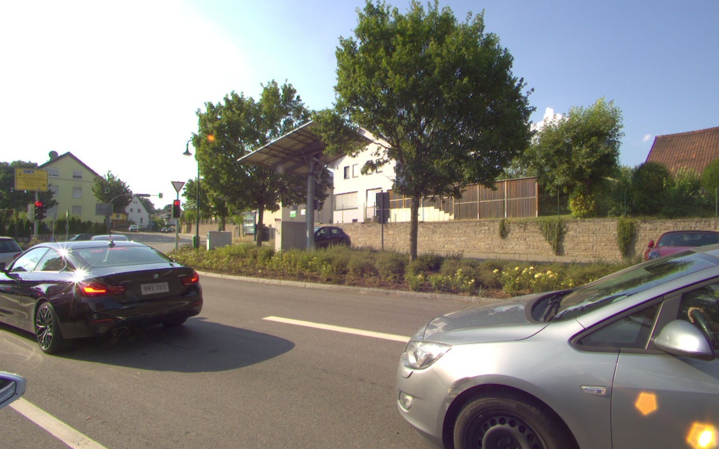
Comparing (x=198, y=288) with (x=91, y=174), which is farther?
(x=91, y=174)

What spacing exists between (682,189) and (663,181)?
91cm

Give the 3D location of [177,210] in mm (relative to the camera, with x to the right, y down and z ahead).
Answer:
(-11621, -894, 24705)

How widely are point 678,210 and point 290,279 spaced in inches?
727

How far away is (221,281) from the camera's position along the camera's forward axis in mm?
12280

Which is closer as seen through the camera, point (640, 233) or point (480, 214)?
point (640, 233)

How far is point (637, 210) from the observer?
64.9 ft

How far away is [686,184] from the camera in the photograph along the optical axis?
17.7 m

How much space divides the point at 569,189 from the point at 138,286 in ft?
86.0

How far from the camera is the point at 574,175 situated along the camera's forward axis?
67.0 ft

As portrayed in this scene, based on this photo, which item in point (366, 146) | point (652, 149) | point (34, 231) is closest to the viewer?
point (366, 146)

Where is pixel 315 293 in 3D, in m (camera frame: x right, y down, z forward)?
(-1.12, 1.69, 9.77)

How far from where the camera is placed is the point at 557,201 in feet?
86.0

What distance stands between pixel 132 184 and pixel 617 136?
59.7 m

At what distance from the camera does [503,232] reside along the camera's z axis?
23158 mm

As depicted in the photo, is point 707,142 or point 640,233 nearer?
point 640,233

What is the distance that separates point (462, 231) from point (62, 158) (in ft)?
207

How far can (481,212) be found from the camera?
27.0 metres

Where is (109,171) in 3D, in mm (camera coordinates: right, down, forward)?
(-35393, -7205, 54896)

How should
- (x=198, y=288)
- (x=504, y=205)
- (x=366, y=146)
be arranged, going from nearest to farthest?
1. (x=198, y=288)
2. (x=366, y=146)
3. (x=504, y=205)

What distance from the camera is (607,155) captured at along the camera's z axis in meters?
20.8

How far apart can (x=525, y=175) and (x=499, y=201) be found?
7.83ft

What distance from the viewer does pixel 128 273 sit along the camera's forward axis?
491 cm
